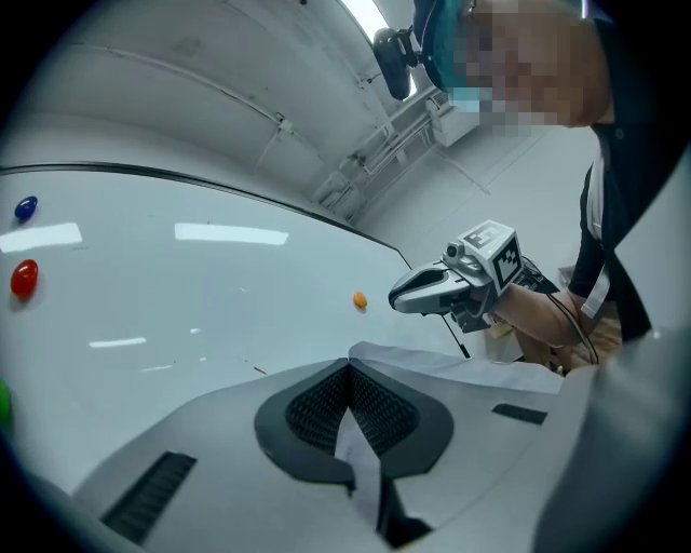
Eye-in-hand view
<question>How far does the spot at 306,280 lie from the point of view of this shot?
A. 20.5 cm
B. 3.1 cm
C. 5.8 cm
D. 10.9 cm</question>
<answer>A</answer>
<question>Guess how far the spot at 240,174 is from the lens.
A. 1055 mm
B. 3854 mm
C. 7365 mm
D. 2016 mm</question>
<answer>A</answer>
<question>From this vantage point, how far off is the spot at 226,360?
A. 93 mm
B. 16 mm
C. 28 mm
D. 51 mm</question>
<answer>A</answer>
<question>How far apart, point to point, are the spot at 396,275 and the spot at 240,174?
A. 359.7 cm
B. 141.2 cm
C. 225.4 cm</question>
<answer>B</answer>
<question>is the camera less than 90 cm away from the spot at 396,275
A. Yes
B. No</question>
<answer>A</answer>
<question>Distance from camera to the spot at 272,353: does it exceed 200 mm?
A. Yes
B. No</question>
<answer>B</answer>
